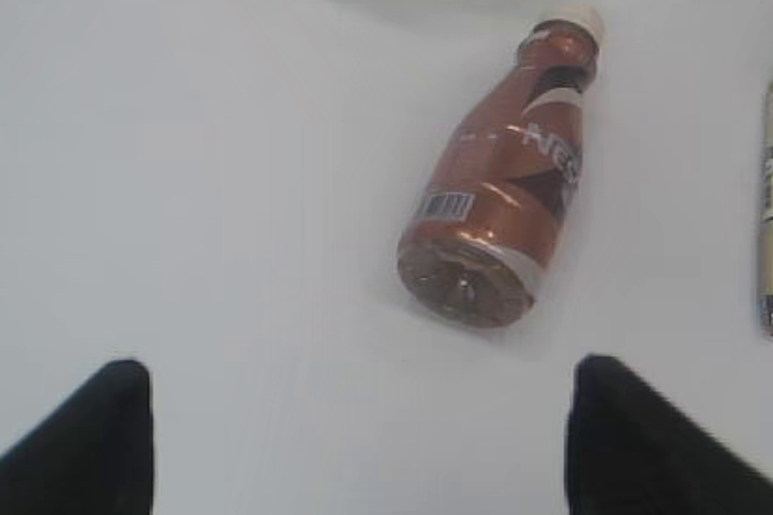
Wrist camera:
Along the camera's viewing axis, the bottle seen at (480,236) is 34 centimeters out.
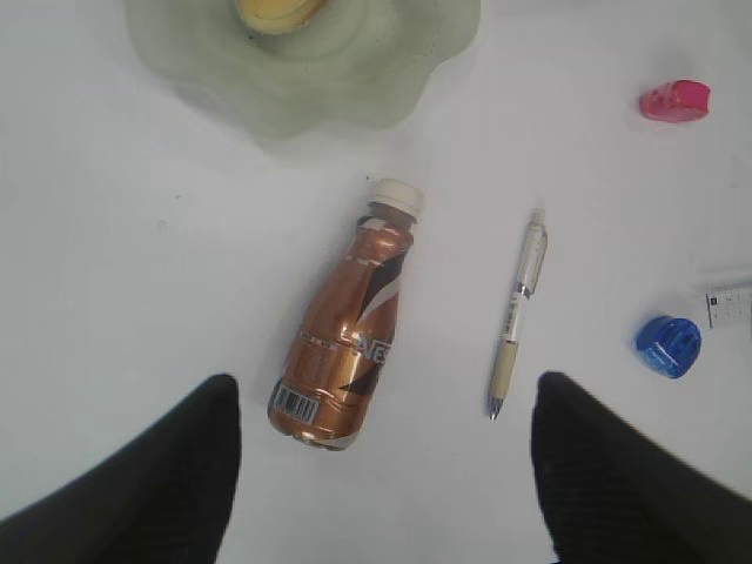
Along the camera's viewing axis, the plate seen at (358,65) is 39 centimeters out.
